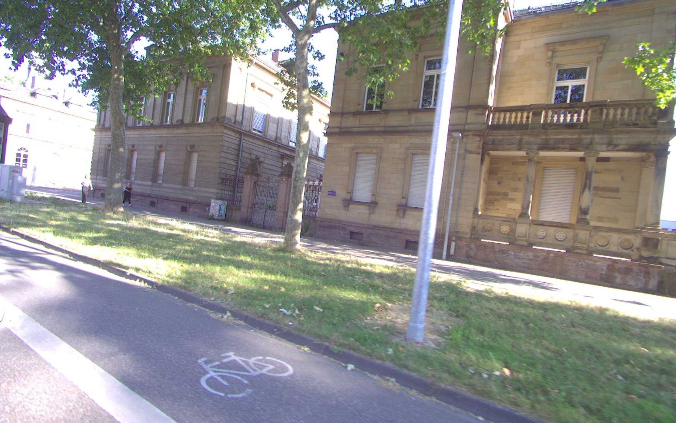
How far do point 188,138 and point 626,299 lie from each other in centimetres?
2219

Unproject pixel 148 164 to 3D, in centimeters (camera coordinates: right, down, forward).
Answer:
(-1325, -379, 2404)

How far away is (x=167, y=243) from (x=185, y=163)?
557 inches

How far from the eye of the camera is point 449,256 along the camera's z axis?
507 inches

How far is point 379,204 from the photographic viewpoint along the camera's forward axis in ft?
48.0

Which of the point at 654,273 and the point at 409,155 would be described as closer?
the point at 654,273

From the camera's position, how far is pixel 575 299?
7.89m

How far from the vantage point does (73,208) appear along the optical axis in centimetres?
1634

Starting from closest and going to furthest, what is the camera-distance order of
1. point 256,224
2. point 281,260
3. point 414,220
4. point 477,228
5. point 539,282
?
point 281,260 < point 539,282 < point 477,228 < point 414,220 < point 256,224

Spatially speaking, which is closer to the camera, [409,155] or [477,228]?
[477,228]

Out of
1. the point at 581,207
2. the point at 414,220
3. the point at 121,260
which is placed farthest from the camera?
the point at 414,220

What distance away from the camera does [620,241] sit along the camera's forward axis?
10.5 meters

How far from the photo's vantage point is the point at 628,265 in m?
10.3

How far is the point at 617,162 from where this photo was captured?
1210cm

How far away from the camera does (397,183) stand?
14.3 meters

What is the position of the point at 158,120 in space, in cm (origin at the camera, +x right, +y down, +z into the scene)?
(-1232, -662, 2370)

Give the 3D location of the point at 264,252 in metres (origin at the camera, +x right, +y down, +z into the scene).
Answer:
(-2.08, 0.85, 9.60)

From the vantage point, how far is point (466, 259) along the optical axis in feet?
41.6

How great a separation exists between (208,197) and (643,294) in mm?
19679

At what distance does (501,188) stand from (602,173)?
3295mm

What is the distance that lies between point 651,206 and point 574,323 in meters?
7.24

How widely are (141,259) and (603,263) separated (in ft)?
41.5

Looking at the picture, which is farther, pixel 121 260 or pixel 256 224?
pixel 256 224
